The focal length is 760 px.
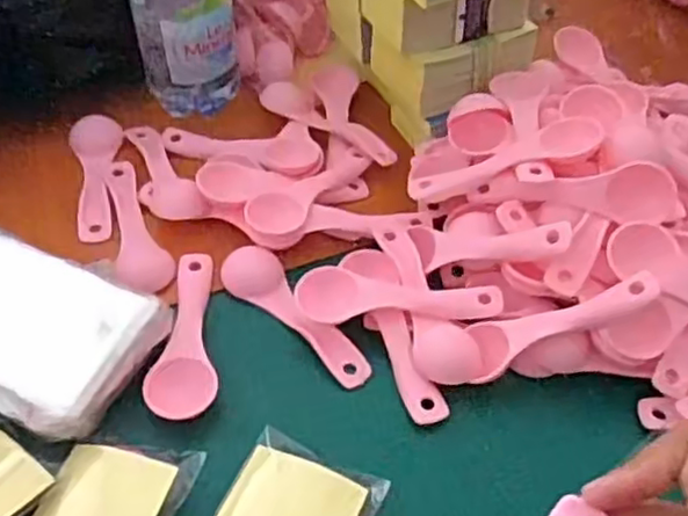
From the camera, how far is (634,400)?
40.6 cm

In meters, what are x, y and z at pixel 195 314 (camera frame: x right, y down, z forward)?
(-0.083, 0.032, 0.427)

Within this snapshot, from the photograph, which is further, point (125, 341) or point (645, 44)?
point (645, 44)

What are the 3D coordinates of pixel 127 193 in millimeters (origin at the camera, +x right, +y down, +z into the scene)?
(-138, -41, 487)

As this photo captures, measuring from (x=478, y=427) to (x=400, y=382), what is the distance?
0.153 feet

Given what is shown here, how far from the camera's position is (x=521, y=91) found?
49.3cm

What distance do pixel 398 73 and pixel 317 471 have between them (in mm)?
263

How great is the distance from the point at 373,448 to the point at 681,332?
0.17 m

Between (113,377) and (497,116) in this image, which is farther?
(497,116)

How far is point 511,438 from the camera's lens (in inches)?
15.77

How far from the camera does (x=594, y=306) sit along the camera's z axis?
15.70 inches

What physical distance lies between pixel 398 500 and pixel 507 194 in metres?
0.18

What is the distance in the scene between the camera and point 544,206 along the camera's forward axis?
0.45 meters

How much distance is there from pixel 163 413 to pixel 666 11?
558 mm

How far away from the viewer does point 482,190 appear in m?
0.45

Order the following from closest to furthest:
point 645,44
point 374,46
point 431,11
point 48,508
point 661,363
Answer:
point 48,508, point 661,363, point 431,11, point 374,46, point 645,44

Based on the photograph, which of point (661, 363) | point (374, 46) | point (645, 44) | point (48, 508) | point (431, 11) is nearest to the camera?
point (48, 508)

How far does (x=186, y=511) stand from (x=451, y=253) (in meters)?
0.20

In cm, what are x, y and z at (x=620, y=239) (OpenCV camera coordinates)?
(14.9, -1.0, 41.1)

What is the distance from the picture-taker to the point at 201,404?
0.39 m

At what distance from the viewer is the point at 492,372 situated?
1.323 ft

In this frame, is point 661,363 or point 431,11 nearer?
point 661,363

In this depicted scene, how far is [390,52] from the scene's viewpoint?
497mm
